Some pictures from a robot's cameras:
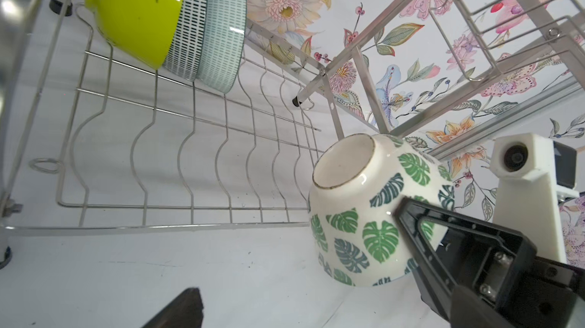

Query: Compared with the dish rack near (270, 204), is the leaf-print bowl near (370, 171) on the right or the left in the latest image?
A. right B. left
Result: A
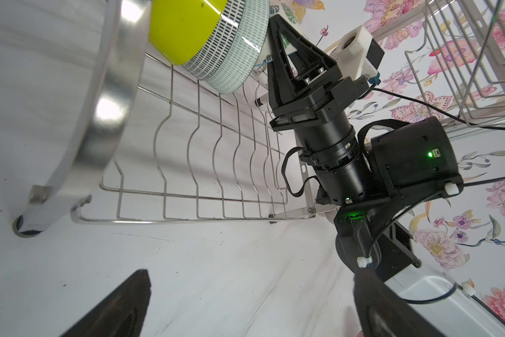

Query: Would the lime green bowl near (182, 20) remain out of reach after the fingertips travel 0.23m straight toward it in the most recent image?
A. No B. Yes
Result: A
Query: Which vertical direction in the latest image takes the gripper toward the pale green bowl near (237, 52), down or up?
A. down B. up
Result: B
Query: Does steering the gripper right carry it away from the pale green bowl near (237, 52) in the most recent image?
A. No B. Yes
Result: B
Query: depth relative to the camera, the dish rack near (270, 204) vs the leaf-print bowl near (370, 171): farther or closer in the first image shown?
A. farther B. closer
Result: A
